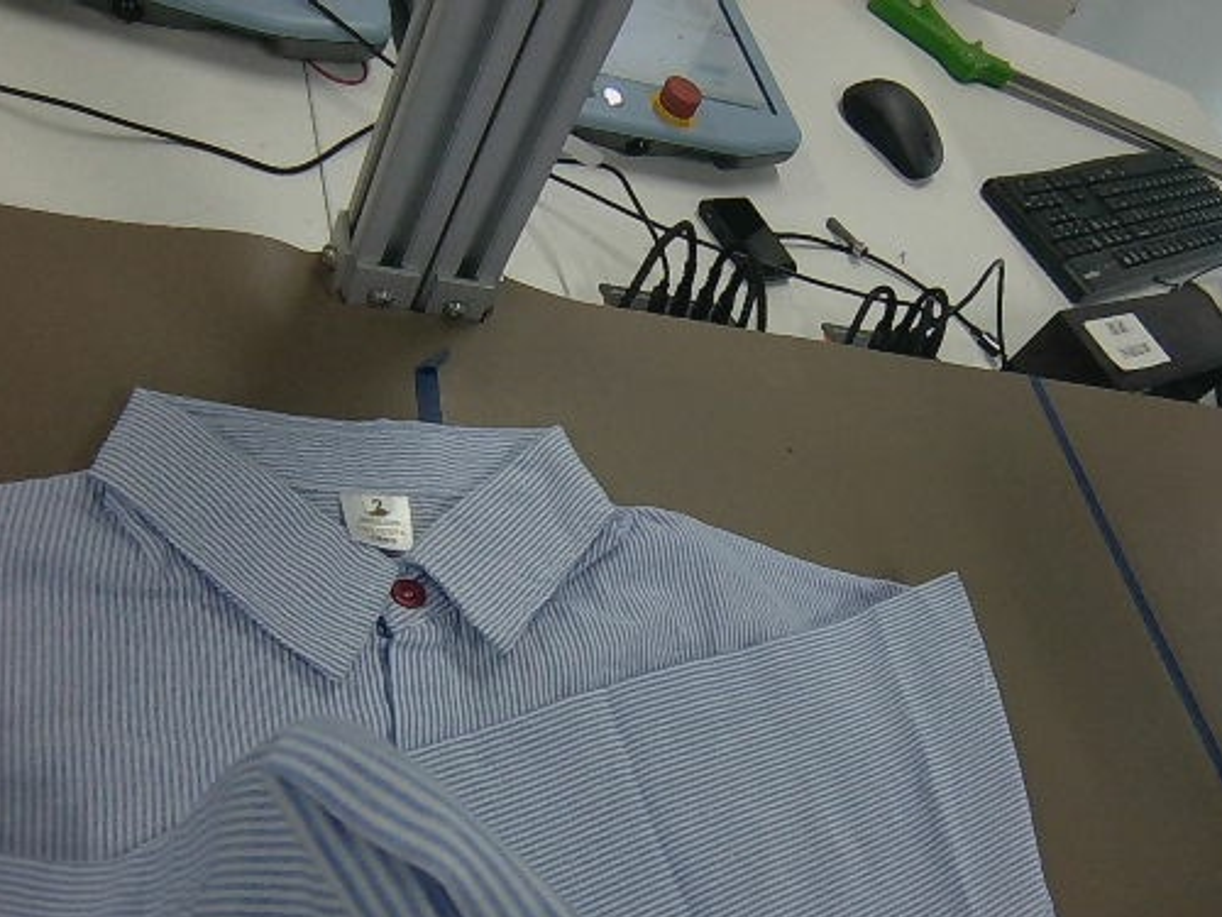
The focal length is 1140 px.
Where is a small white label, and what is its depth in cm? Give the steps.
Location: (377, 519)
Edges: (345, 523), (411, 523)
Apparent size = 411 - 345 = 66 px
Real size ≈ 2.4 cm
Distance = focal length × real size / apparent size = 1140 × 2.4 / 66 = 41.5 cm
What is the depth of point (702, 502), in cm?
51.3
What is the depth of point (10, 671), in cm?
33.8
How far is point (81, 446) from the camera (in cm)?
38.8
